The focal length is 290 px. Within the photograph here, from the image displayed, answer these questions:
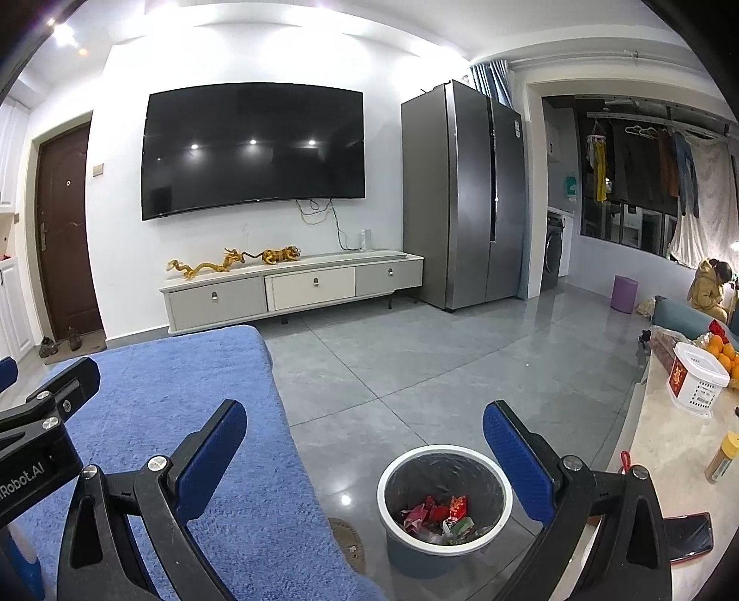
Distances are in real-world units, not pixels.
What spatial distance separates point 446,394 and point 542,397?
0.455 m

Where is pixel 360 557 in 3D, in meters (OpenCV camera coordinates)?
(-0.009, 0.511, 0.460)

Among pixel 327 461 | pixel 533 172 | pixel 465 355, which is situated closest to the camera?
pixel 327 461

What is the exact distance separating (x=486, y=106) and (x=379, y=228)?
53.31 inches

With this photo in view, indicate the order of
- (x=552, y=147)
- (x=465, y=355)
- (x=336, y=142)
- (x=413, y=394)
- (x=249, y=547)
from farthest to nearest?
(x=552, y=147) > (x=336, y=142) > (x=465, y=355) > (x=413, y=394) > (x=249, y=547)

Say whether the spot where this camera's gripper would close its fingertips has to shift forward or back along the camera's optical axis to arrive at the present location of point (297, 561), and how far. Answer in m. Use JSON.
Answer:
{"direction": "forward", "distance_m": 0.028}

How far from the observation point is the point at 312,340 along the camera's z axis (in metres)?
1.620

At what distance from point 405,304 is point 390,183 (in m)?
0.992

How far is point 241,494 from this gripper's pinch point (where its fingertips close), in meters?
0.194

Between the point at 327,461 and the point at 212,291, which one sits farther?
the point at 212,291

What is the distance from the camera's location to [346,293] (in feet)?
6.231

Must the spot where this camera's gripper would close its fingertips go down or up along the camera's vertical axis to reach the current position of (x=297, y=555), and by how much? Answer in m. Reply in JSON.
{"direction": "down", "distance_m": 0.148}

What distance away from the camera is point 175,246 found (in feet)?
4.853

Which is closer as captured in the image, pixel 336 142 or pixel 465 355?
pixel 465 355

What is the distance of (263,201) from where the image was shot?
164.8cm

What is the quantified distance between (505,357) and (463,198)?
1.084 metres

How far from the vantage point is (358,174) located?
73.42 inches

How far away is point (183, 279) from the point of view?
1.437 m

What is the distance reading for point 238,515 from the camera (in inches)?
7.58

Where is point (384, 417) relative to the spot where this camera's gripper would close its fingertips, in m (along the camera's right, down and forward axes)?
(0.069, 0.315, 0.873)

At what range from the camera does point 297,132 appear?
155.9 cm

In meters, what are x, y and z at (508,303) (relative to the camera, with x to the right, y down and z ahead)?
(1.257, -0.162, 2.265)

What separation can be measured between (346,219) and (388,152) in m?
0.690

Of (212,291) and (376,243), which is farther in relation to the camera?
(376,243)

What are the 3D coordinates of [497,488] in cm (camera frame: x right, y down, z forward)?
(25.1, 31.5, 42.8)

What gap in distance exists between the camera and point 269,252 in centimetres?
169.7

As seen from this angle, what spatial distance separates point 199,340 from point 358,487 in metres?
0.570
